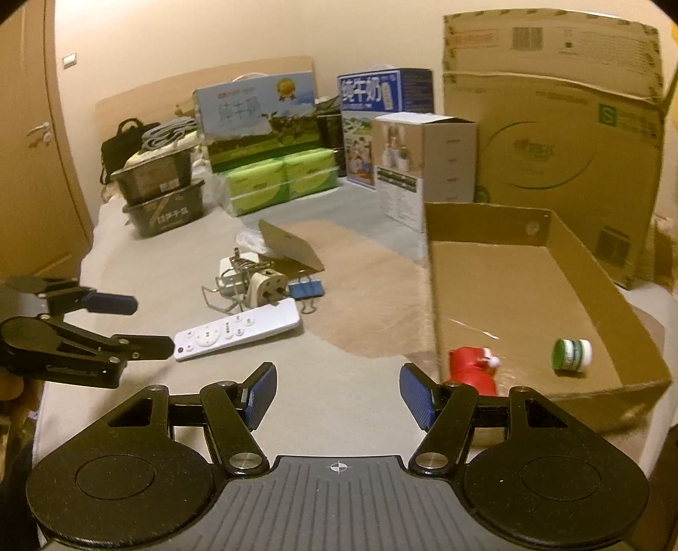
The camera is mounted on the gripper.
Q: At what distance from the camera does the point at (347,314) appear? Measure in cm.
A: 35.2
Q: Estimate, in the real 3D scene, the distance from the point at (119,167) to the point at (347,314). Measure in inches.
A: 59.6
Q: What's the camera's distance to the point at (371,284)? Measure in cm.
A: 39.4
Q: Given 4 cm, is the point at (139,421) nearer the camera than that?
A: no
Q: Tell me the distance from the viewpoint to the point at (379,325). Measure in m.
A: 0.331
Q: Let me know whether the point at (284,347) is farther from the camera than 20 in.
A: no
